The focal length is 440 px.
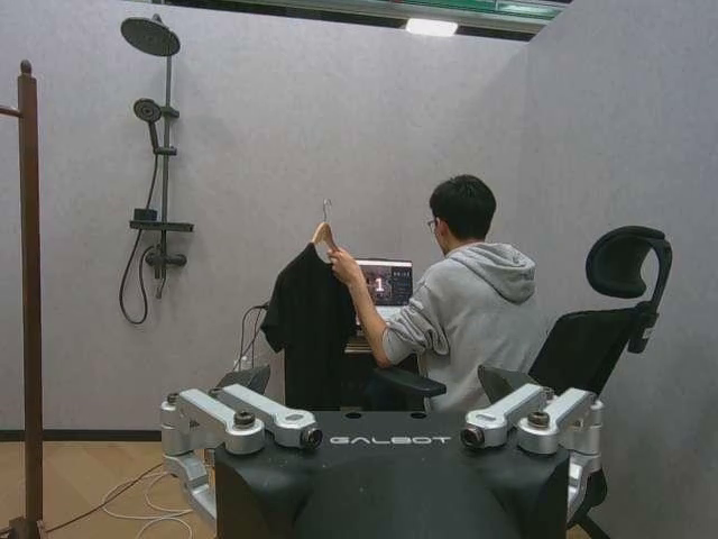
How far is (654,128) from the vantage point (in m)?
1.425

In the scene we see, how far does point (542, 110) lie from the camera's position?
2114 millimetres

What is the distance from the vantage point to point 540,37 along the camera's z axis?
215.2 centimetres

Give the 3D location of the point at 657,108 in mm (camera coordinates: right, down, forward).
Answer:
(979, -533, 1419)

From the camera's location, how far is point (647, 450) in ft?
4.546

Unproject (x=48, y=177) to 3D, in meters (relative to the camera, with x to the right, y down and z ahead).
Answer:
(-1.467, -0.456, 2.097)

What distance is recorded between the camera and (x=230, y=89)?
2159mm

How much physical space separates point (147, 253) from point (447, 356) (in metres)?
1.592

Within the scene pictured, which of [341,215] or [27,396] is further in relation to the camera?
[341,215]

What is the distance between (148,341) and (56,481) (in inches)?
26.73

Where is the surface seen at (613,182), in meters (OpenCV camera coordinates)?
(0.943, -0.332, 1.606)

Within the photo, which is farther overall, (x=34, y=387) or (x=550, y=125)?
(x=550, y=125)

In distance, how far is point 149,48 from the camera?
183.8 cm

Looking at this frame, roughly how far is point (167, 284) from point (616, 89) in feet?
6.927

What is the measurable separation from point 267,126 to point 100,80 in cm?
81.6

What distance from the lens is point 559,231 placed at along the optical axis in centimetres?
193.2

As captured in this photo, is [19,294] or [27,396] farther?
[19,294]

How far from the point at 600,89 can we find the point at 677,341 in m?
0.998

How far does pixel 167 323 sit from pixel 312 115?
127.2 cm

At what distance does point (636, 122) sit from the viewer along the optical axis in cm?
150.6

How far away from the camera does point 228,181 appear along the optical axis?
2.188 metres
